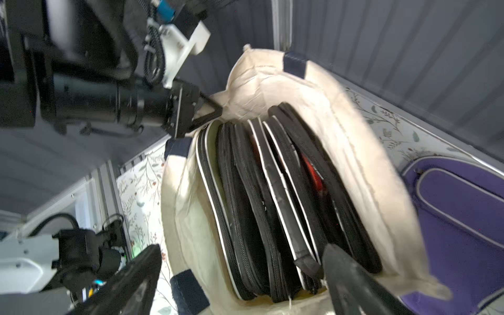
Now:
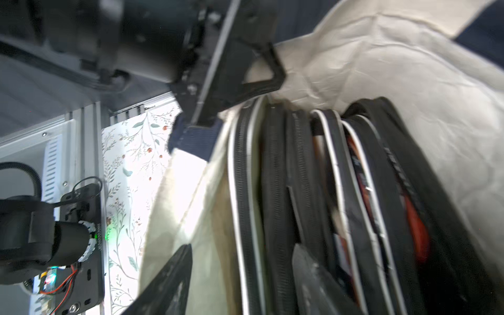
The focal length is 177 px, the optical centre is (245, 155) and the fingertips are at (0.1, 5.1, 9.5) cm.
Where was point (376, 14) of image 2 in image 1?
[253, 66]
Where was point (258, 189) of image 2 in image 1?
[218, 169]
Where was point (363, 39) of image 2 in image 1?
[256, 77]
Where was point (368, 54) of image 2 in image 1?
[263, 83]
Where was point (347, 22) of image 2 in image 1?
[241, 73]
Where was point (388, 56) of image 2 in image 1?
[272, 81]
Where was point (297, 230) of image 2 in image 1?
[242, 184]
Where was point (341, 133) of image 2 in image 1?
[261, 128]
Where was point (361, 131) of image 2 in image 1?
[272, 124]
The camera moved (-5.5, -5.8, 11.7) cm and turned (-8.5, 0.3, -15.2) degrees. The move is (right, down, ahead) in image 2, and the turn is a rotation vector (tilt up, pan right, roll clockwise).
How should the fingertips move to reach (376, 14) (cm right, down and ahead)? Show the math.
In image 1: (253, 66)
Lens distortion: small
Corrected for the turn = (253, 66) rotated by (8.5, -0.3, 15.2) degrees = (282, 36)
Shift in x = 282 - 376 = -94 px
Pixels from centre = 282 - 245 = 37 px
Depth = (focal length * move right - pixels from centre * move ahead) / shift = (177 * (-5.5) - 37 * 11.7) / (-94) = (-973.5 - 432.9) / (-94) = -1406.4 / (-94) = 15.0 cm
Right of the camera: about 11.2 cm
Down from the camera: about -11.1 cm
From the fingertips = (right, down, depth) - fingertips = (11.2, -11.1, 15.0) - (0.1, 5.1, 9.5) = (11.1, -16.2, 5.5) cm
Between the fingers? no
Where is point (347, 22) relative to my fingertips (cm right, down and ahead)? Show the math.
In image 1: (241, 73)
Lens distortion: small
Corrected for the turn = (241, 73) rotated by (8.5, -0.3, 15.2) degrees = (267, 41)
Shift in x = 267 - 347 = -80 px
Pixels from centre = 267 - 245 = 22 px
Depth = (focal length * move right - pixels from centre * move ahead) / shift = (177 * (-5.5) - 22 * 11.7) / (-80) = (-973.5 - 257.4) / (-80) = -1230.9 / (-80) = 15.4 cm
Right of the camera: about 9.0 cm
Down from the camera: about -10.8 cm
From the fingertips = (right, down, depth) - fingertips = (9.0, -10.8, 15.4) - (0.1, 5.1, 9.5) = (8.9, -15.9, 5.9) cm
Between the fingers? no
